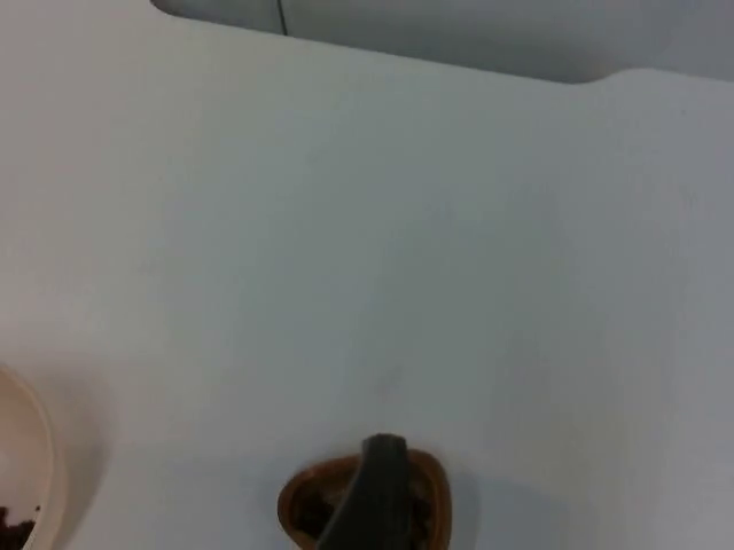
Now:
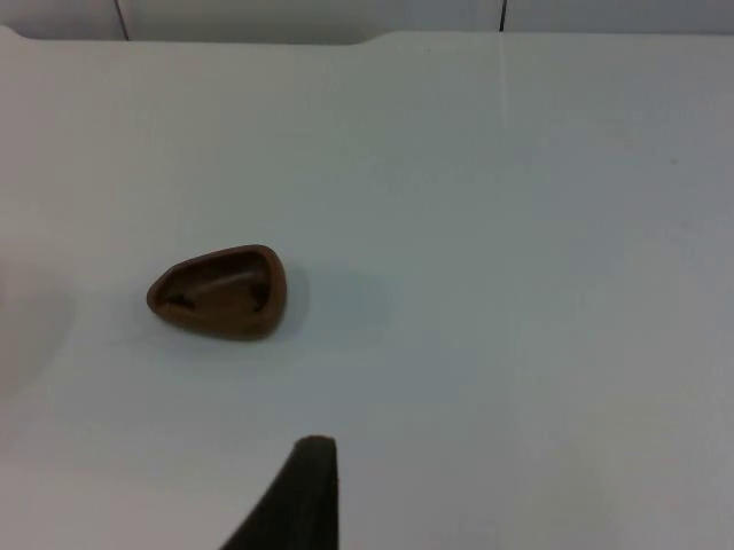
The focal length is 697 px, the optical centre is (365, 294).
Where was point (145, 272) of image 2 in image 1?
[279, 442]
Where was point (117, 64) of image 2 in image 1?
[270, 83]
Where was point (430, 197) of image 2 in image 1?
[652, 388]
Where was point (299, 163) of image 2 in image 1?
[482, 293]
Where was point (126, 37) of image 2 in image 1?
[283, 28]
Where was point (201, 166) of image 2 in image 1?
[358, 277]
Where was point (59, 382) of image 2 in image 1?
out of view
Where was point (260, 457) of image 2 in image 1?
out of view
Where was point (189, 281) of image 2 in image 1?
[332, 490]
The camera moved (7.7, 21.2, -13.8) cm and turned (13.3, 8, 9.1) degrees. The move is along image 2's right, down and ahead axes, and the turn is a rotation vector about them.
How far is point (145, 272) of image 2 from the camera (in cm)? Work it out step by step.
Same point in image 1: (279, 442)
Lens distortion: small
Without the rotation = (279, 442) rotated by (-13.3, -8, -9.1) degrees = (207, 651)
Shift in y = 651 - 272 = 379 px
Pixels from centre = 651 - 294 = 357 px
Depth = (focal length * move down - pixels from centre * move ahead) / shift = (697 * 21.2 - 357 * (-13.8)) / 379 = (14776.4 - (-4926.6)) / 379 = 19703 / 379 = 52.0 cm
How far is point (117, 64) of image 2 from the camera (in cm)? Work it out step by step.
Same point in image 1: (270, 83)
Lens distortion: small
Without the rotation = (270, 83) rotated by (-13.3, -8, -9.1) degrees = (154, 272)
Shift in y = 272 - 64 = 208 px
Pixels from centre = 272 - 294 = -22 px
Depth = (focal length * move down - pixels from centre * move ahead) / shift = (697 * 21.2 - (-22) * (-13.8)) / 208 = (14776.4 - 303.6) / 208 = 14472.8 / 208 = 69.6 cm
